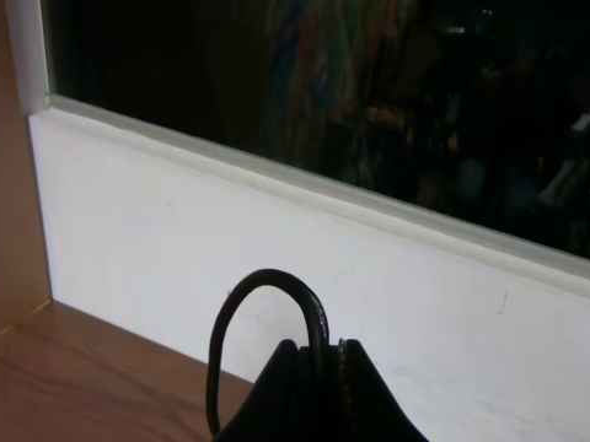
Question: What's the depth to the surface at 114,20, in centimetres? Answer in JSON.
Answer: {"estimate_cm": 57.1}

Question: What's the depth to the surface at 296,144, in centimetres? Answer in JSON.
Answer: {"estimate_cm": 55.7}

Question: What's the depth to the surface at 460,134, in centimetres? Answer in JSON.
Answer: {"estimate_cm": 49.0}

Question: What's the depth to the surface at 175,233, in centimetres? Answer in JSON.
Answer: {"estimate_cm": 60.5}

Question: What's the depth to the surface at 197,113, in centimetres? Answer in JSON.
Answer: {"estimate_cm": 58.7}

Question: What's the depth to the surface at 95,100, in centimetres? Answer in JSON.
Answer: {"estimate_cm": 63.3}

